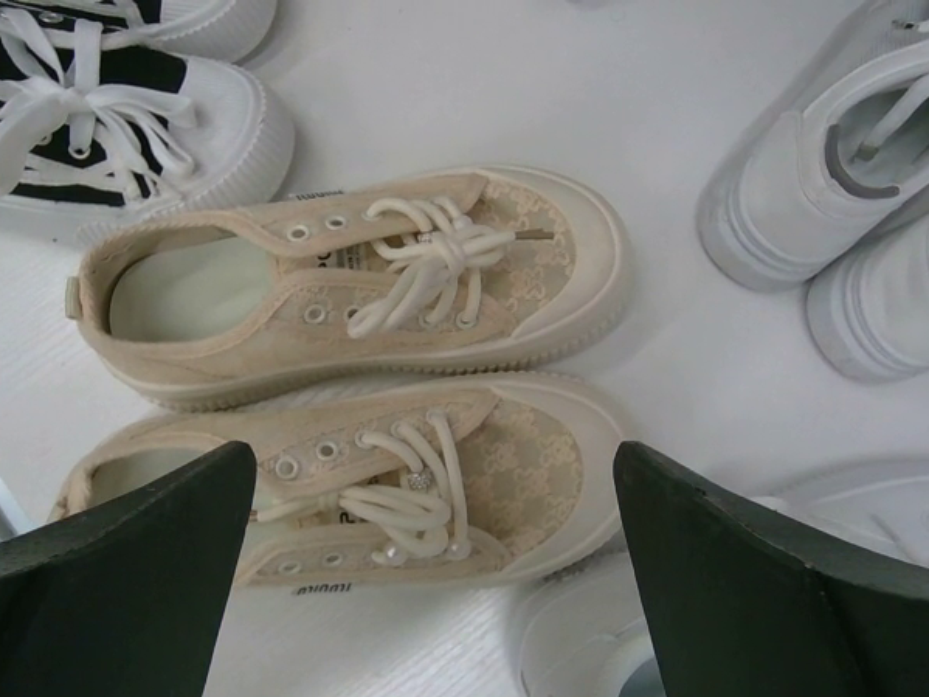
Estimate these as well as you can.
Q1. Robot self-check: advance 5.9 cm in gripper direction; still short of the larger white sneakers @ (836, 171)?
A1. yes

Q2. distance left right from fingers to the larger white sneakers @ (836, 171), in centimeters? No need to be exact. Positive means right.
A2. 16

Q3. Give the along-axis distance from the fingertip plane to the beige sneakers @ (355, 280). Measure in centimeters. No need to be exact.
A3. 10

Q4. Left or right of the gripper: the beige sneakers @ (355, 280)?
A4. left

